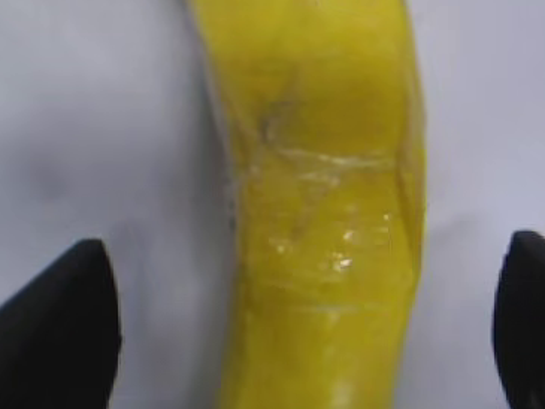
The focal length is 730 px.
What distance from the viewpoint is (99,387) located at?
116 mm

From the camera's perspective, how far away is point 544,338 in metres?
0.10

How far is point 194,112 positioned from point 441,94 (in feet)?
0.15

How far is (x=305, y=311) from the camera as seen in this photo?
4.58 inches

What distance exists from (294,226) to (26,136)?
0.179 ft

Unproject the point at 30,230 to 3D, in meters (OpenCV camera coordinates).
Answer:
(-0.045, 0.005, 0.140)

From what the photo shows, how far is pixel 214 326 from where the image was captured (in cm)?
14.8

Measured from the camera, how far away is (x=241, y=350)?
12.2 cm

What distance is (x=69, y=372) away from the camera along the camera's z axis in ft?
0.34

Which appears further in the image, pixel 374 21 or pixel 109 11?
pixel 109 11

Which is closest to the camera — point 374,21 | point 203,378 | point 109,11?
point 374,21

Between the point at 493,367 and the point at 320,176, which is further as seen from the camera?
the point at 493,367

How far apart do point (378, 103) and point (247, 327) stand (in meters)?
0.04

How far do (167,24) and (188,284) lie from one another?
0.05m

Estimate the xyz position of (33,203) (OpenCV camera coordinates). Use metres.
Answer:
(-0.044, 0.000, 0.139)

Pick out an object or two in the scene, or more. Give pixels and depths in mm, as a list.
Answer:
- banana [318,115]: 107 mm

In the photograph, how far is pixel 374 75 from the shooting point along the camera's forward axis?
10.6 centimetres

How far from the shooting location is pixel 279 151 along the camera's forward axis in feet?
0.36
